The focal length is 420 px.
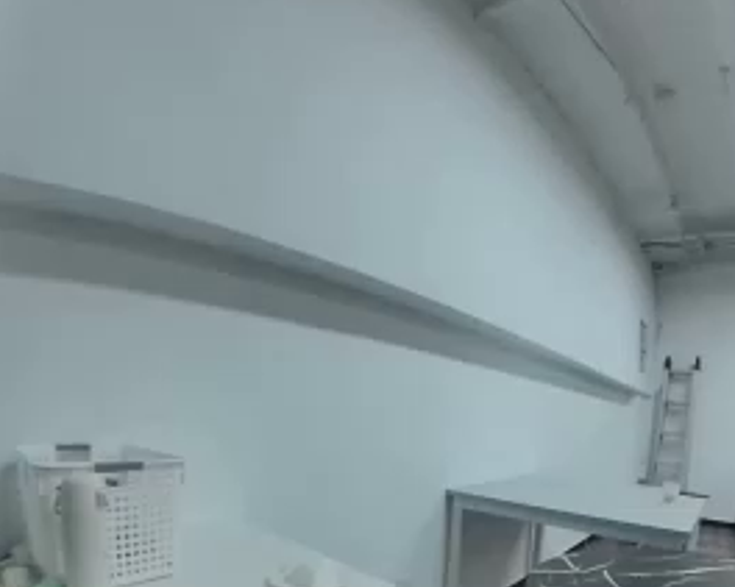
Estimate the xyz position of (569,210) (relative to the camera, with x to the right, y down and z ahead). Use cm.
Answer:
(130.3, -61.5, 269.3)

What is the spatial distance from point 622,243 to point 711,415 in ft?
7.021

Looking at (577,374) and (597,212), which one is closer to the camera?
(577,374)

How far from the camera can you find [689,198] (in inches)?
124.00

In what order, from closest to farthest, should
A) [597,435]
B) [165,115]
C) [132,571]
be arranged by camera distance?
1. [132,571]
2. [165,115]
3. [597,435]

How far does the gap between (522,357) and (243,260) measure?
166.4 centimetres

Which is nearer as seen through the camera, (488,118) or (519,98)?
(488,118)

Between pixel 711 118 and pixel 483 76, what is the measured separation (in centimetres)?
169.3

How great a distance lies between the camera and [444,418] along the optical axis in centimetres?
171.0

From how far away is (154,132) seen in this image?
3.049ft

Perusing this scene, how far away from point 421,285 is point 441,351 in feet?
1.285

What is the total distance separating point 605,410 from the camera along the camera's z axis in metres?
3.179

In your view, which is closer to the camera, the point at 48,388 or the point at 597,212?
the point at 48,388

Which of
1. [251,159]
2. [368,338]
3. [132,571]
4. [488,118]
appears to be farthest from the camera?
[488,118]

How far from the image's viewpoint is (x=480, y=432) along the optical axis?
1.873 metres

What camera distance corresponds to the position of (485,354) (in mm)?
1990

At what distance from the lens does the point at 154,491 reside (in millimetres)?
616

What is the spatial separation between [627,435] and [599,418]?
3.322 feet

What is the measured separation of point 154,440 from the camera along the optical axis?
3.041 feet

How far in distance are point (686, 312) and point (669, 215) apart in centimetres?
145.8

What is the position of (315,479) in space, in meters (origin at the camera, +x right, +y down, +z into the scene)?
(-0.175, 0.565, 1.215)

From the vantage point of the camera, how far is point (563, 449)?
250.7 cm

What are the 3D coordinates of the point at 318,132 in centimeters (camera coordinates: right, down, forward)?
(-14.5, -47.4, 128.4)
